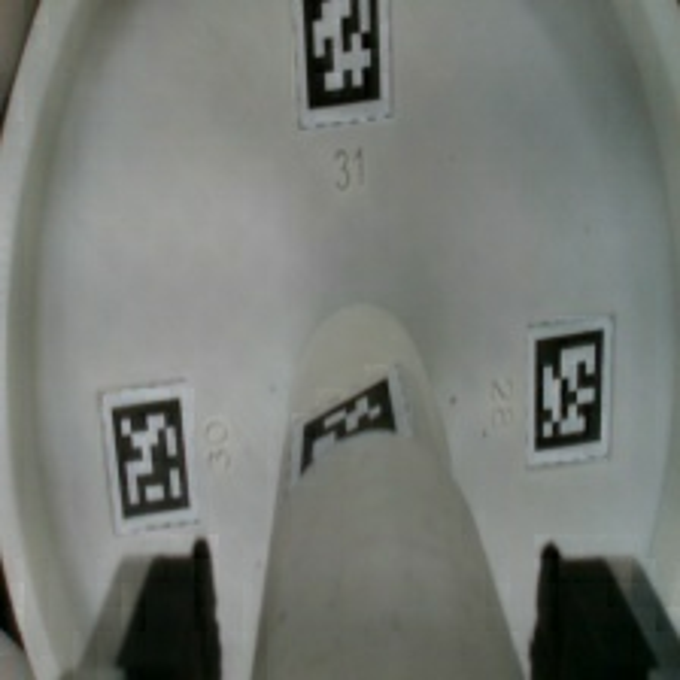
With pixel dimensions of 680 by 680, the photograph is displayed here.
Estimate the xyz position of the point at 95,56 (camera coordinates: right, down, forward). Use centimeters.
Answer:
(-6.4, -4.0, 12.4)

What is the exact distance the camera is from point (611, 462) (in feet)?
0.48

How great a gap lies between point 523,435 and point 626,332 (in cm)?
3.4

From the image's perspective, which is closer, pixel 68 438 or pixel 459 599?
pixel 459 599

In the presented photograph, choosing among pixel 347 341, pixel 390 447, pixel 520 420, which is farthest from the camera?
pixel 520 420

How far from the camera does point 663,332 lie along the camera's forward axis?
0.14m

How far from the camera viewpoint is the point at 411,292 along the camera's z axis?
0.14 meters

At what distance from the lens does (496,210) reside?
0.13m

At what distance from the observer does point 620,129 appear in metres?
0.13

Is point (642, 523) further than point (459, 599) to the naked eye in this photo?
Yes

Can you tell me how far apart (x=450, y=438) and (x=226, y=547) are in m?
0.07

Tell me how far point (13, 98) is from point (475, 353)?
0.12 m

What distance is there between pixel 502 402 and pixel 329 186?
0.06m

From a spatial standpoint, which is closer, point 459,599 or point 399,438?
point 459,599

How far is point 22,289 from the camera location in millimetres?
127

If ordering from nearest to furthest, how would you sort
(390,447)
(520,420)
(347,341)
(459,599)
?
(459,599) → (390,447) → (347,341) → (520,420)

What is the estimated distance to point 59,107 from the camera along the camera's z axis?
4.84 inches

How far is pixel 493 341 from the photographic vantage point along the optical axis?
0.14 m

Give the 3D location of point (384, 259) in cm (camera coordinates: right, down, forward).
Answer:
(1.1, -1.2, 13.5)

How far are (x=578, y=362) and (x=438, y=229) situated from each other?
48 millimetres

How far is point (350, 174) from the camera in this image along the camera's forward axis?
13.1cm

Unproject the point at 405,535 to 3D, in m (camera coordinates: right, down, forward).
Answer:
(0.008, 0.016, 0.066)
